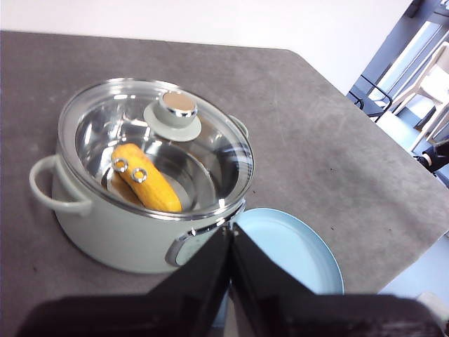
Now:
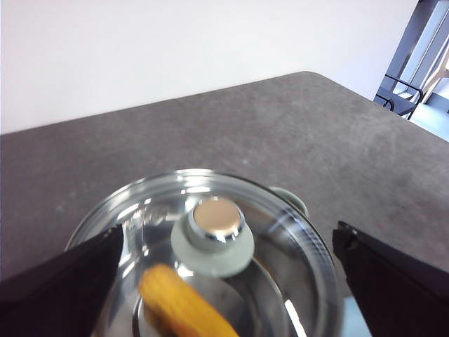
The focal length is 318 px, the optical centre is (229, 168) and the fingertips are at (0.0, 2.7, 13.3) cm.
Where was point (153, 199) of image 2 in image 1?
[137, 97]
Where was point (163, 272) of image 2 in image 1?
[132, 146]
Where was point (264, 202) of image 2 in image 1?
[215, 119]
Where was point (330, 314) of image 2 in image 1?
[240, 189]
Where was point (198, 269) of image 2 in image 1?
[159, 133]
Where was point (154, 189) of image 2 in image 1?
[138, 90]
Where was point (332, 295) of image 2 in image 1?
[245, 181]
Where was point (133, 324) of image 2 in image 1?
[103, 181]
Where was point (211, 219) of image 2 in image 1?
[175, 102]
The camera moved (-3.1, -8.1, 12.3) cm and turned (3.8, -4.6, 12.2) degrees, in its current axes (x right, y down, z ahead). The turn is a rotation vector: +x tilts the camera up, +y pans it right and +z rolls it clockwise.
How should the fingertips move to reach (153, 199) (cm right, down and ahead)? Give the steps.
Match in image 1: (137, 97)
Lens distortion: small
Without the rotation = (137, 97) rotated by (-3.8, 4.6, -12.2) degrees = (155, 138)
Shift in y = 138 - 199 = -61 px
Pixels from centre = 138 - 168 = -30 px
Depth = (focal length · move down - pixels from centre · move ahead) / shift = (318 · (-8.1) - (-30) · 12.3) / (-61) = (-2575.8 - (-369)) / (-61) = -2206.8 / (-61) = 36.2 cm
Right of the camera = (x - centre x) · depth / focal length = (153 - 229) · 36.2 / 318 = -8.7 cm
Down from the camera = (y - centre y) · depth / focal length = (199 - 168) · 36.2 / 318 = 3.5 cm
From the fingertips = (right, down, depth) - fingertips = (-8.7, 3.5, 36.2) - (0.0, 2.7, 13.3) = (-8.7, 0.8, 22.9) cm
Between the fingers? no
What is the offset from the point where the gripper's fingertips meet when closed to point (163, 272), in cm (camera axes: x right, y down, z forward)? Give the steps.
Match in image 1: (132, 146)
Lens distortion: small
Without the rotation = (132, 146) rotated by (-3.8, 4.6, -12.2) degrees = (159, 185)
Shift in y = 185 - 272 = -87 px
Pixels from centre = 185 - 168 = 17 px
Depth = (focal length · move down - pixels from centre · move ahead) / shift = (318 · (-8.1) - 17 · 12.3) / (-87) = (-2575.8 - 209.1) / (-87) = -2784.9 / (-87) = 32.0 cm
Right of the camera = (x - centre x) · depth / focal length = (163 - 229) · 32.0 / 318 = -6.6 cm
Down from the camera = (y - centre y) · depth / focal length = (272 - 168) · 32.0 / 318 = 10.5 cm
From the fingertips = (right, down, depth) - fingertips = (-6.6, 10.5, 32.0) - (0.0, 2.7, 13.3) = (-6.6, 7.8, 18.7) cm
Between the fingers? no
